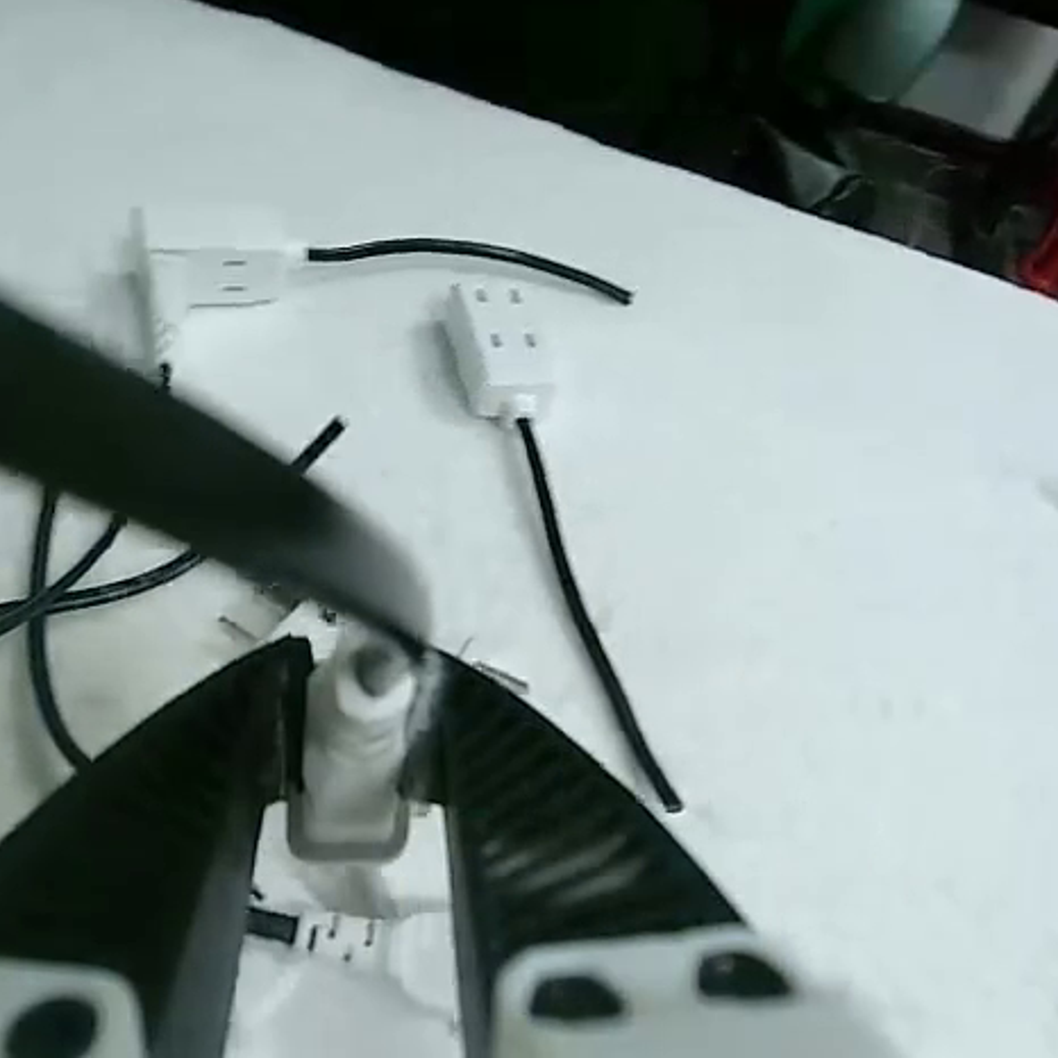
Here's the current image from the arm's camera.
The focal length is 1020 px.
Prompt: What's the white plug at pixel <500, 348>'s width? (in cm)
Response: I'd put it at 2.9 centimeters.

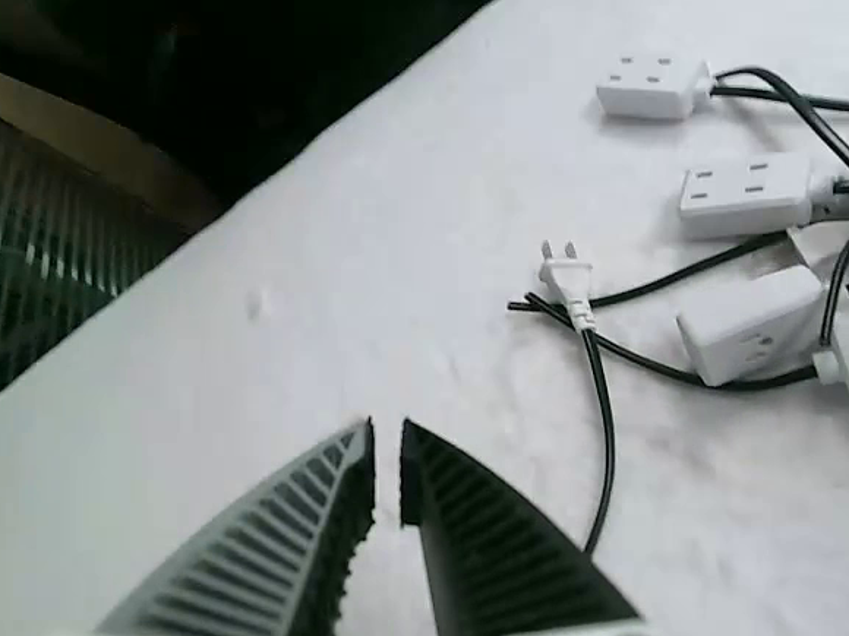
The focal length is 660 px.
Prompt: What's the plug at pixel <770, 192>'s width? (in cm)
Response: I'd put it at 3.2 centimeters.

